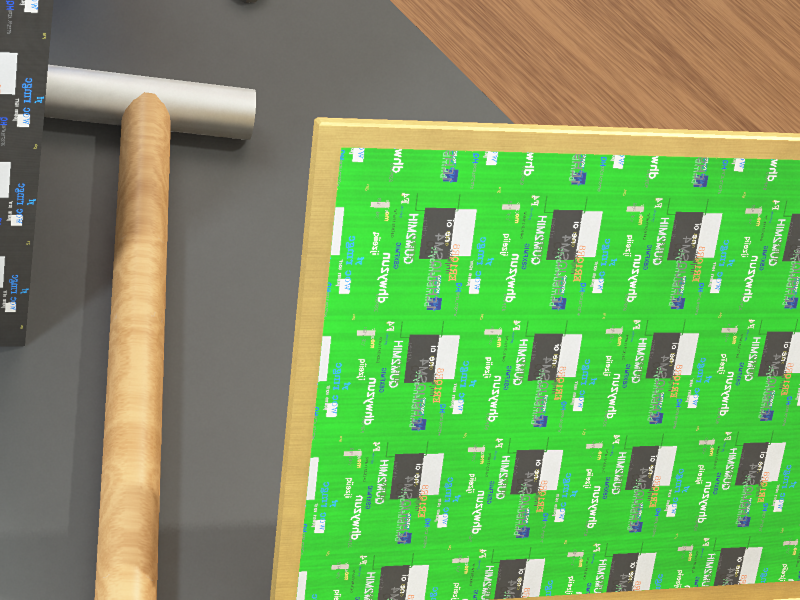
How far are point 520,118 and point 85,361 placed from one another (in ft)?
4.043

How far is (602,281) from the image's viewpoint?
62.4cm

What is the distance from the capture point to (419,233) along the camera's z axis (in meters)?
0.594

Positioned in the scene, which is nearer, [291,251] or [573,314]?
[573,314]

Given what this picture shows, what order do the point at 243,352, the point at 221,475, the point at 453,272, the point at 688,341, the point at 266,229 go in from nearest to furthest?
the point at 453,272, the point at 688,341, the point at 221,475, the point at 243,352, the point at 266,229

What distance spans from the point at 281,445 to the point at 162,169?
15.7cm

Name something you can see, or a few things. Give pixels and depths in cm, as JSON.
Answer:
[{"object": "hammer", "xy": [139, 294], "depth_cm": 72.1}]

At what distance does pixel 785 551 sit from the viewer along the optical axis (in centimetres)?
70.4

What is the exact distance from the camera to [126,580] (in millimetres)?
630

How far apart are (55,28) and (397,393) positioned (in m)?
0.351

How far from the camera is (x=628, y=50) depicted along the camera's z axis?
6.636 feet

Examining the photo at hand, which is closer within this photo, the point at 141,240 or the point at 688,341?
the point at 688,341

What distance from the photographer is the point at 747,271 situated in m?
0.641

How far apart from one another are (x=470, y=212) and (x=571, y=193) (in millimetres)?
41

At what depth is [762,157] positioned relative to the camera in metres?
0.623

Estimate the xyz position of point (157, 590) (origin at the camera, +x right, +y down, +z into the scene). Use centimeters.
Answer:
(-10.2, 12.2, 65.9)

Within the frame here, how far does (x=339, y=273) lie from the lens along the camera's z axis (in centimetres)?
59.2

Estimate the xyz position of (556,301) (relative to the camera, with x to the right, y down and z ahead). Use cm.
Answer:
(6.2, 0.1, 62.2)
